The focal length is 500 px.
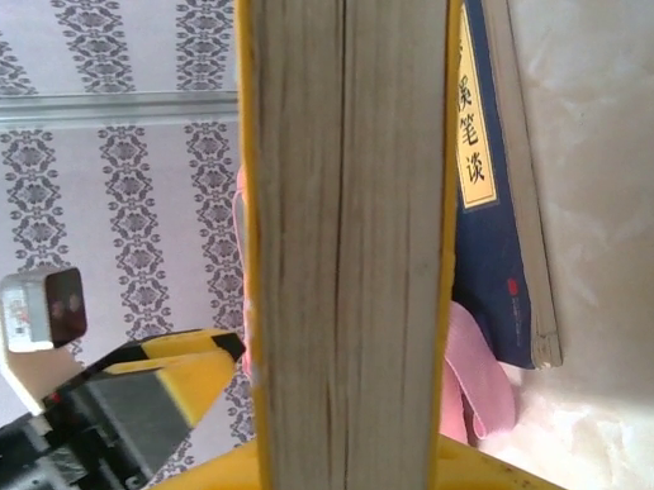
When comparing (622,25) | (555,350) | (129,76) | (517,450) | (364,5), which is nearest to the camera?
(364,5)

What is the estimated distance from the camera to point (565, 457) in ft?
0.709

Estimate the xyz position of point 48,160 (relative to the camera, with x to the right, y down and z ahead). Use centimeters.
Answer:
(-42.7, -13.0, 79.0)

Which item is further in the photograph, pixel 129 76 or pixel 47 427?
pixel 129 76

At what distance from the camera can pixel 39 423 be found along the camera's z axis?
252 millimetres

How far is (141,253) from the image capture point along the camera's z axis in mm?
808

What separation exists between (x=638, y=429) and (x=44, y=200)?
0.826 meters

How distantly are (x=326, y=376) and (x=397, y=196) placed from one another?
2.0 centimetres

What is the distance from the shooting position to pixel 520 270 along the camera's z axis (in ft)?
0.715

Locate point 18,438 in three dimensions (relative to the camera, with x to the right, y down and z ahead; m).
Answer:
(-0.166, 0.105, 0.271)

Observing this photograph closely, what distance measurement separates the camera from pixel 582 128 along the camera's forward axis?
0.188 m

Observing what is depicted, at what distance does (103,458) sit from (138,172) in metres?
0.637

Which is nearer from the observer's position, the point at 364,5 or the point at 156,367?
the point at 364,5

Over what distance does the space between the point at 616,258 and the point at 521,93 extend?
0.085m

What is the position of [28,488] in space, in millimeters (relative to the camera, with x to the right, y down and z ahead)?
(-158, 129, 265)

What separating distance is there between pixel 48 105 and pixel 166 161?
18.2 cm

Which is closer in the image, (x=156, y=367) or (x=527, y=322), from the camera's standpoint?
(x=527, y=322)

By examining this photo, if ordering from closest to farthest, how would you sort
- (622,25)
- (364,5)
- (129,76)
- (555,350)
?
(364,5) → (622,25) → (555,350) → (129,76)

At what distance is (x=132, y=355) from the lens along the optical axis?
0.308m

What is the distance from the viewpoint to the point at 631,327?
0.577 ft

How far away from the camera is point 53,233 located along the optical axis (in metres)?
0.778

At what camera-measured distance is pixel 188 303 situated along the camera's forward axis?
32.15 inches

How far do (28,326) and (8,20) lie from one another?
1.588 feet
